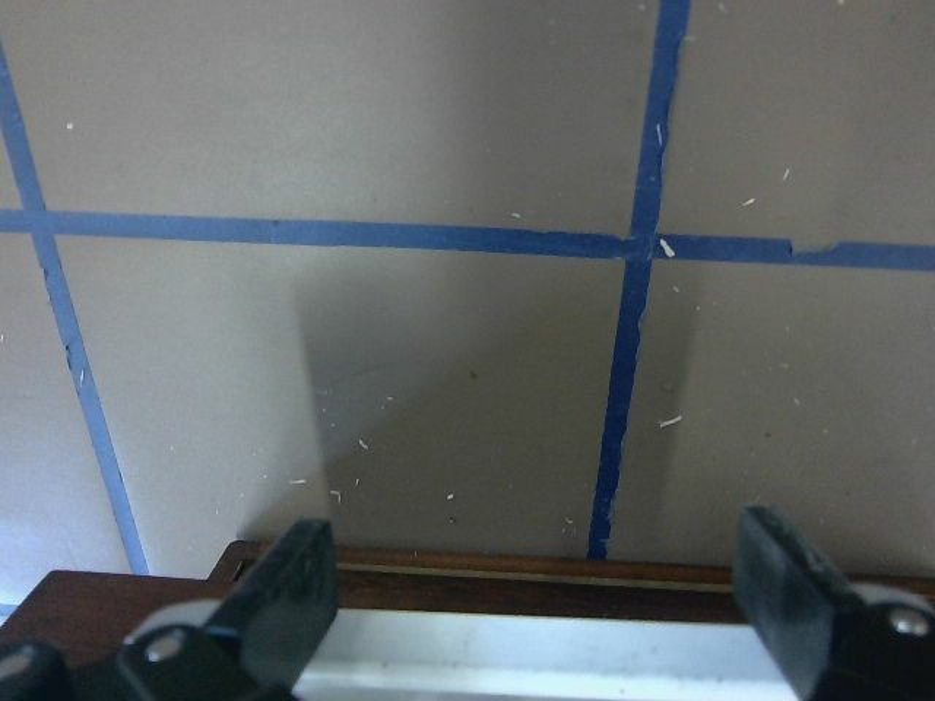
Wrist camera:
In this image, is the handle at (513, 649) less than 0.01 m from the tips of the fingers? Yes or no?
No.

